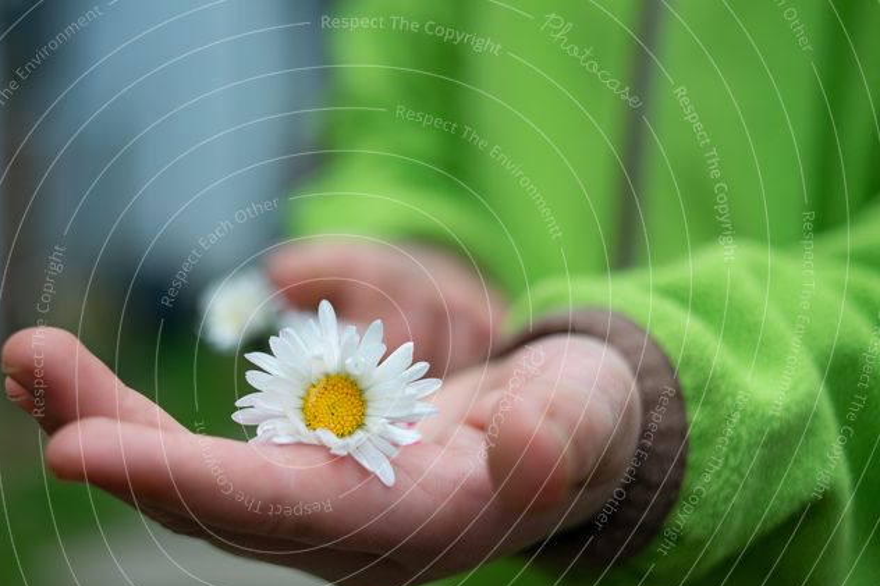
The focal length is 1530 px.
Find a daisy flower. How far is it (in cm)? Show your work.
Position in the image: (337, 393)
Opposite edges: (245, 373), (435, 412)
Size in the image = √((435 - 245)² + (412 - 373)²) = 194 px
Actual size ≈ 4.3 cm
Distance = focal length × actual size / size in the image = 1530 × 4.3 / 194 = 33.9 cm
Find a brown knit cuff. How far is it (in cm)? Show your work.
Position in the image: (649, 454)
Opposite edges: (618, 315), (624, 557)
Size in the image = √((624 - 618)² + (557 - 315)²) = 242 px
Actual size ≈ 5.4 cm
Distance = focal length × actual size / size in the image = 1530 × 5.4 / 242 = 34.1 cm
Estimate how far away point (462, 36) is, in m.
0.459
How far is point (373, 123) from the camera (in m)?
0.488
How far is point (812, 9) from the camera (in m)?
0.383
